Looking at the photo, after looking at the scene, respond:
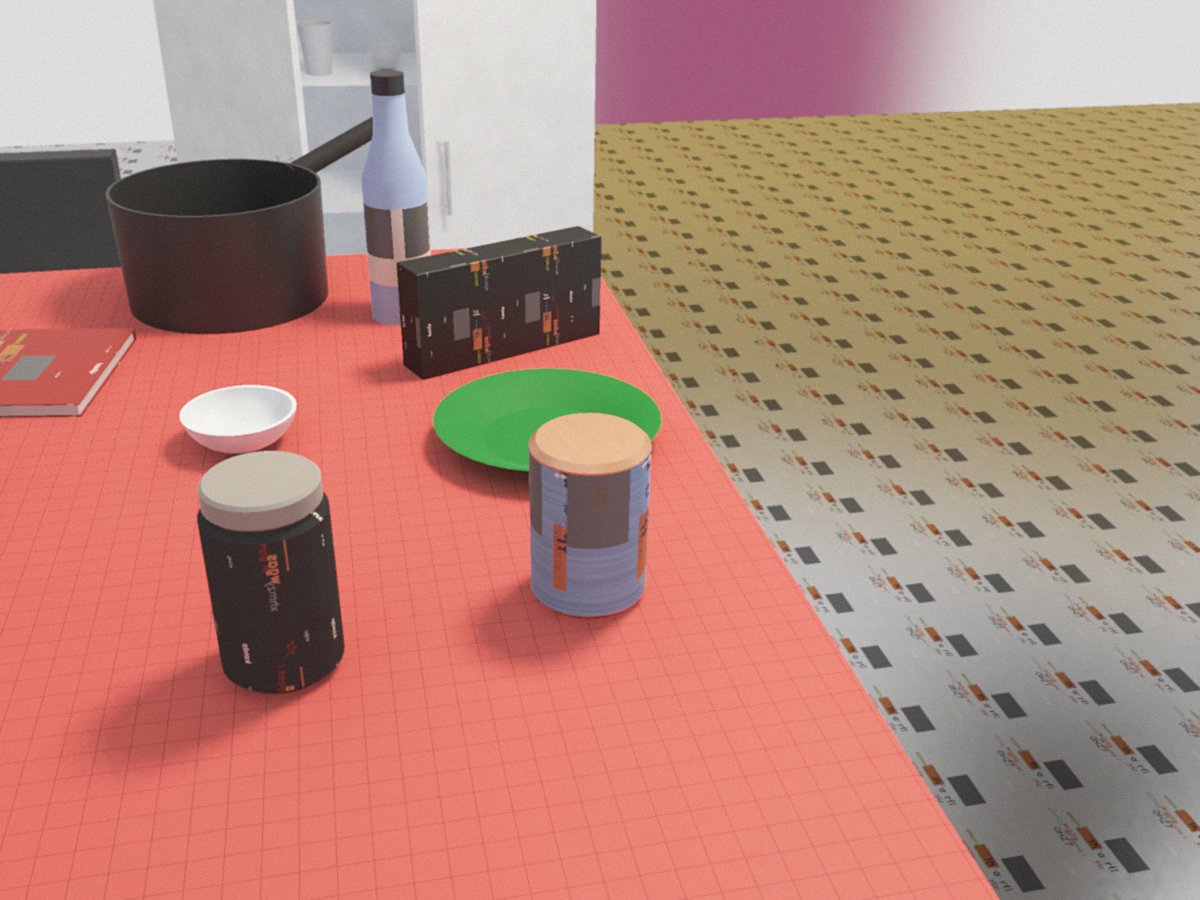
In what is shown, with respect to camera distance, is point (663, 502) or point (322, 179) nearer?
point (663, 502)

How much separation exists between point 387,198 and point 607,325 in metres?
0.24

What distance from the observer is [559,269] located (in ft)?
3.54

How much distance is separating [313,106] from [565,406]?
6.484 ft

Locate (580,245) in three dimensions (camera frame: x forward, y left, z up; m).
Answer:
(1.081, 0.018, 0.186)

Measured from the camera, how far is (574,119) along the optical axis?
246.9 cm

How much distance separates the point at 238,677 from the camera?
66.6cm

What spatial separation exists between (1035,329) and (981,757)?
1.87 meters

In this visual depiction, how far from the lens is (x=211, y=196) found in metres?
1.25

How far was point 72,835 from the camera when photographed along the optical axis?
580 millimetres

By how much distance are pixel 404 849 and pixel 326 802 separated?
0.05m

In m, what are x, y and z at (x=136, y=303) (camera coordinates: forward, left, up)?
(1.139, 0.444, 0.140)

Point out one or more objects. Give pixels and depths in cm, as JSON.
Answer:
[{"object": "can", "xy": [589, 514], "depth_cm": 69.9}, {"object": "plate", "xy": [527, 403], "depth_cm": 99.0}]

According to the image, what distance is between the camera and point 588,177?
255.3 centimetres

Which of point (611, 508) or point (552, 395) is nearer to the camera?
point (611, 508)

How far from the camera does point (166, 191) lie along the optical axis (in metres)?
1.22

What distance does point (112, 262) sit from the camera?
2.77 meters

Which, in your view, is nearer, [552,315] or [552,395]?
[552,395]
